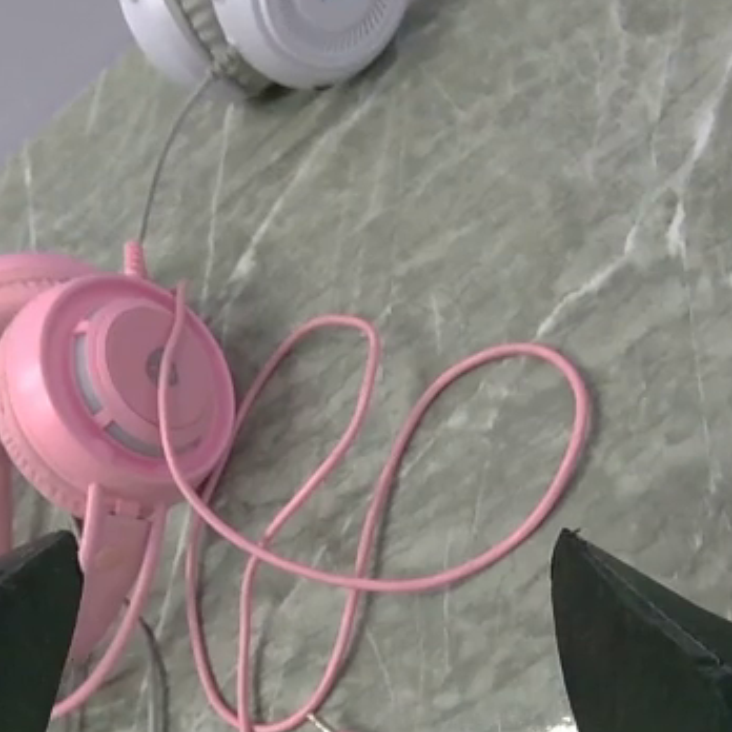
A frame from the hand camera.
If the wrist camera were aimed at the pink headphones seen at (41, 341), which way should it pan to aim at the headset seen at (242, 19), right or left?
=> right
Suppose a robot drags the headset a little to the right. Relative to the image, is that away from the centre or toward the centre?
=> toward the centre
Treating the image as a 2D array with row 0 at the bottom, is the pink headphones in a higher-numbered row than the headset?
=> no
